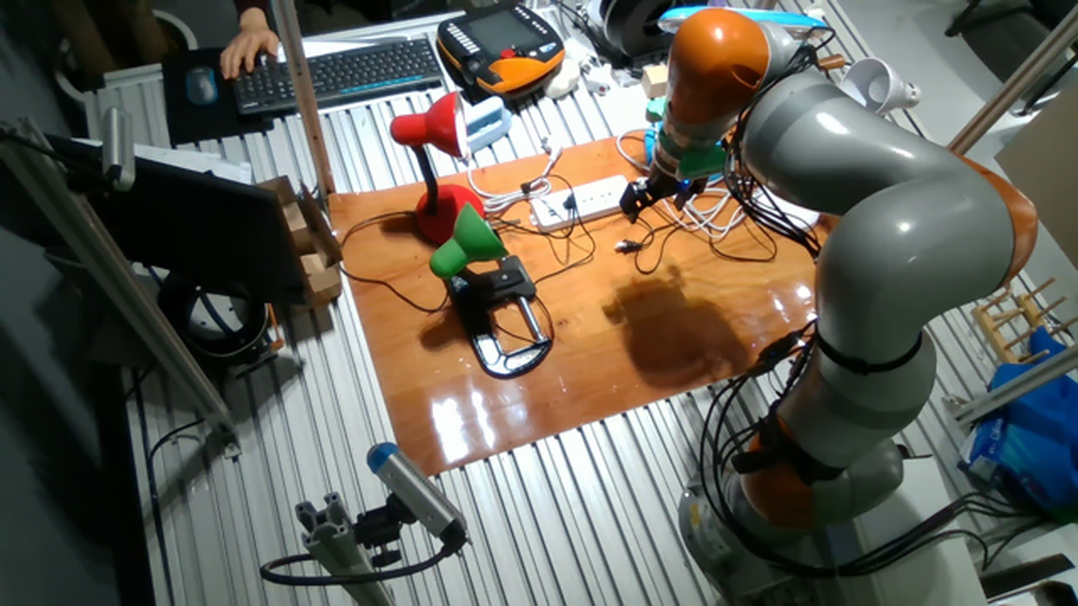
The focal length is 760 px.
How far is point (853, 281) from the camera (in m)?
0.714
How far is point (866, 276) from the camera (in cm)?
70.4
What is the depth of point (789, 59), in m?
0.993
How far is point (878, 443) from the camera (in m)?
0.869
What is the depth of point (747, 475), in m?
0.973
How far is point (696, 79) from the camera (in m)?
0.973
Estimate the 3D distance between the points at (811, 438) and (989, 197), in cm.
33.3
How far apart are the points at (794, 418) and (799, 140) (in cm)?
32.8
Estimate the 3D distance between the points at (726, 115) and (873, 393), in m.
0.417
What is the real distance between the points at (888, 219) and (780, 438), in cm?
33.3
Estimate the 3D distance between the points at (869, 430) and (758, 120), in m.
0.371
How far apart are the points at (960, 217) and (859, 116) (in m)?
0.174
